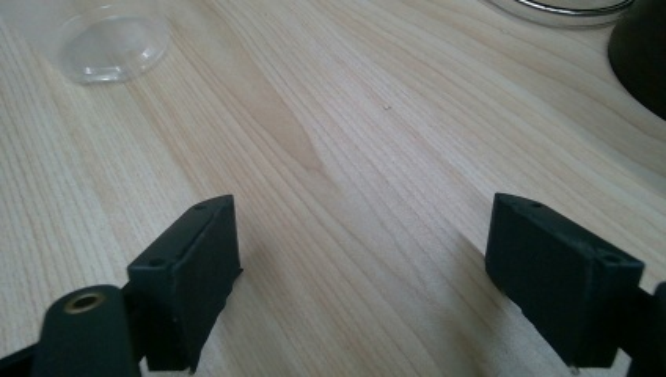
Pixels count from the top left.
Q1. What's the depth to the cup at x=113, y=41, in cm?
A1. 14.8 cm

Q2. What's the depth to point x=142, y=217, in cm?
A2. 11.0 cm

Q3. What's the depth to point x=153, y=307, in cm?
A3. 5.9 cm

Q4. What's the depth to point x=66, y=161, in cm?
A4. 12.1 cm

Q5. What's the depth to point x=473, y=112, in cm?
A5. 13.1 cm

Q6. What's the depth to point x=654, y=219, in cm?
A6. 10.8 cm

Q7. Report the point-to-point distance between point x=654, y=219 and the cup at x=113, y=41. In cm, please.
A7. 21.5 cm

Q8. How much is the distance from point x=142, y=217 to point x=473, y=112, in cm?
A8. 12.4 cm

